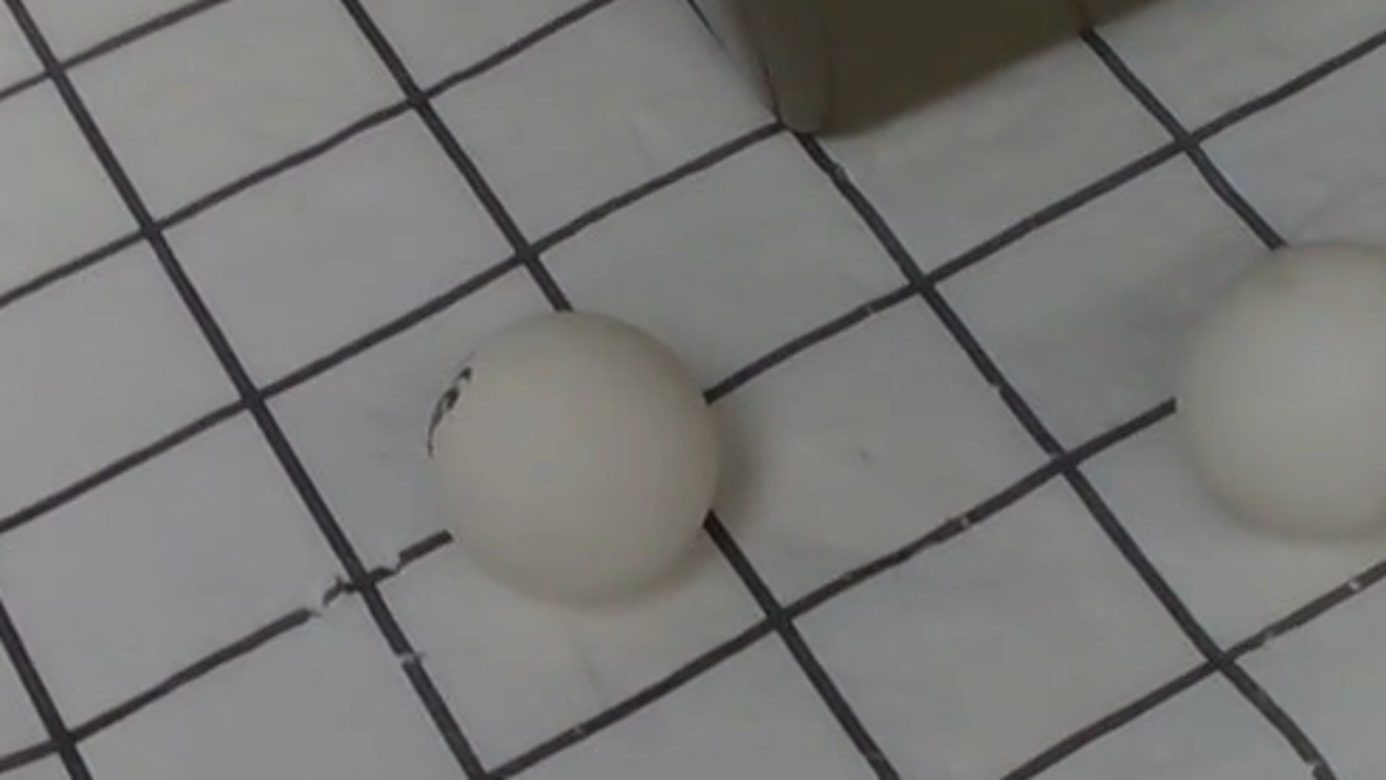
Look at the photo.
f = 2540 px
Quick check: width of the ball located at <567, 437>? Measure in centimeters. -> 4.0
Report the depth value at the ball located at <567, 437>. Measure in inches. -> 13.2
